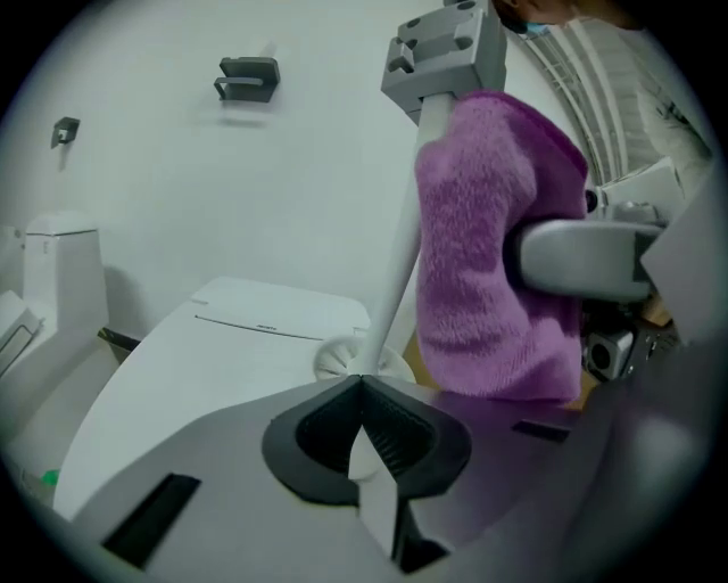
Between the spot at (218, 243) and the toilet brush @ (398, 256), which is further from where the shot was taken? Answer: The spot at (218, 243)
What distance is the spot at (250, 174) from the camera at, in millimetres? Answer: 374 mm
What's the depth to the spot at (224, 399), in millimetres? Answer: 148 mm
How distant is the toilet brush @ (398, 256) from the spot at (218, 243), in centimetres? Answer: 56 cm
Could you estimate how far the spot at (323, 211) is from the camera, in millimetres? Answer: 470 mm
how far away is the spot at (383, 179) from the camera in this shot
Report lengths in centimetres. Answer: 47 cm
